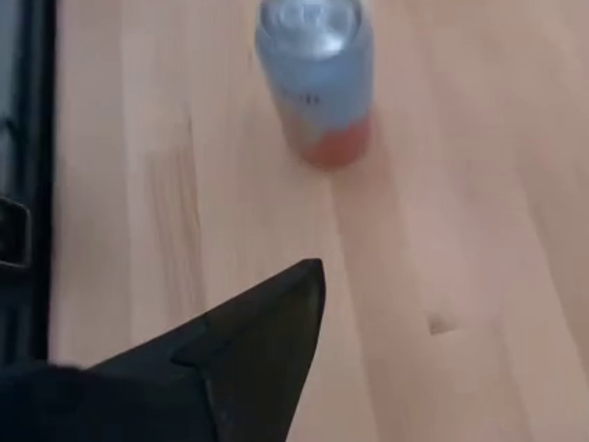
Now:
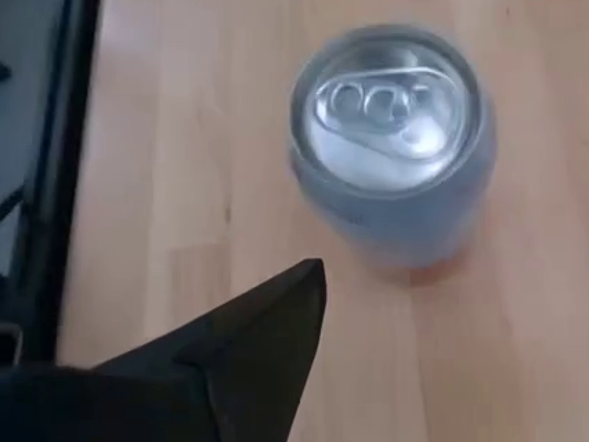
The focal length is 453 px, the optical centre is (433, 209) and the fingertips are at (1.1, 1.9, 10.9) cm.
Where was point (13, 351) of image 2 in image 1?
[24, 229]
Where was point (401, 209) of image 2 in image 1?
[320, 70]
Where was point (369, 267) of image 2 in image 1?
[297, 148]
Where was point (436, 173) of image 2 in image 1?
[338, 47]
